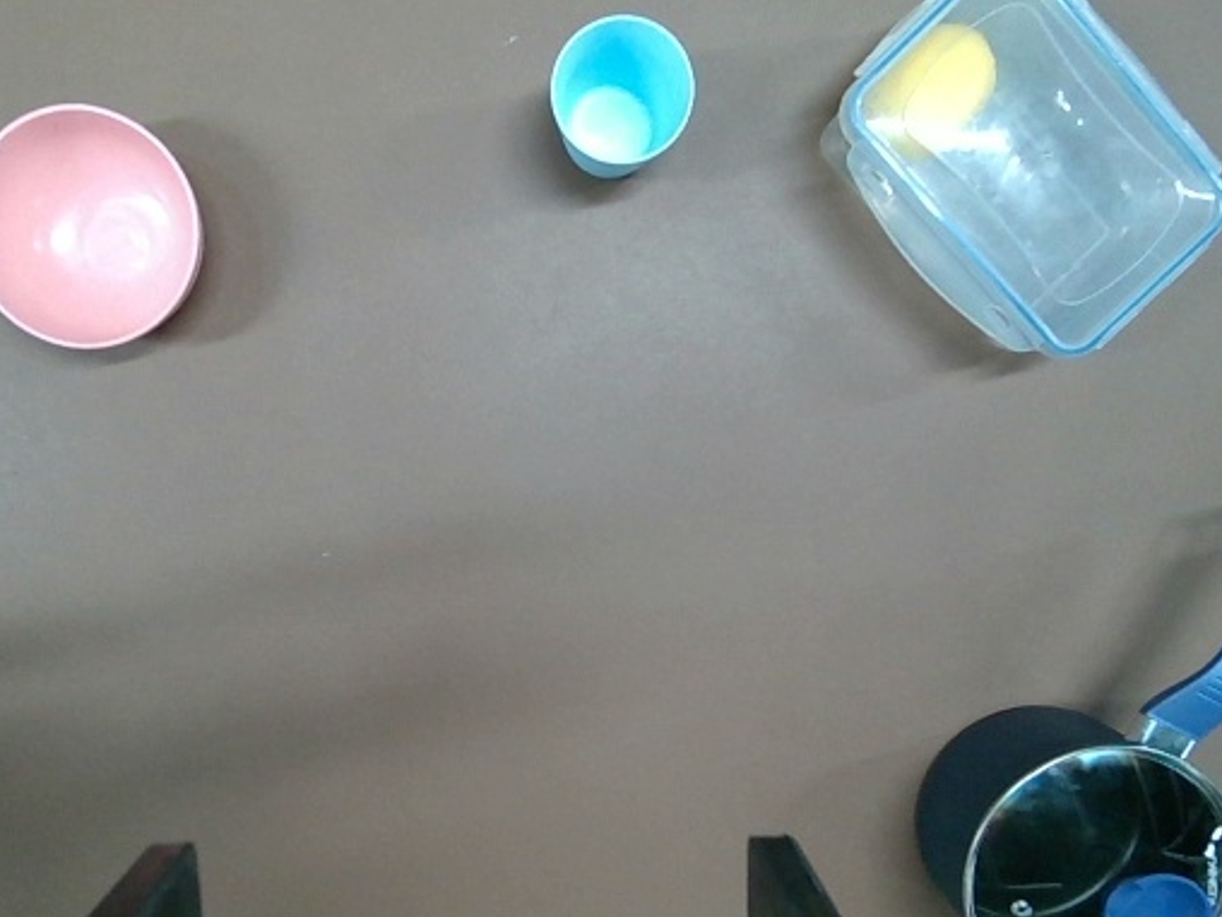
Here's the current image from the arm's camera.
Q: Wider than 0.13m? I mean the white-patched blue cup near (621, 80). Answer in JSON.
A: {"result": false}
